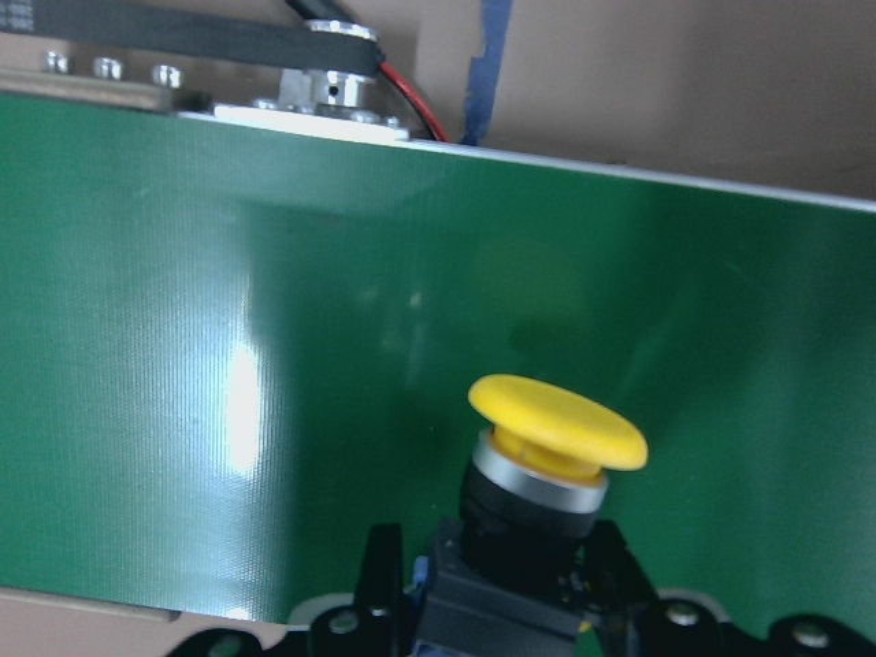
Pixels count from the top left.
how far is the yellow-capped button away from the gripper tips
In centimeters, please. Number only. 4.6
